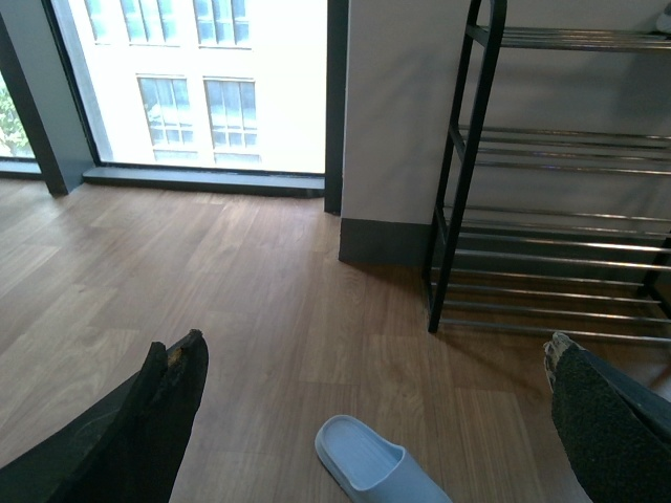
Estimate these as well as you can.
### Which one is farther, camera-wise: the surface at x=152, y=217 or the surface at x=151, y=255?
surface at x=152, y=217

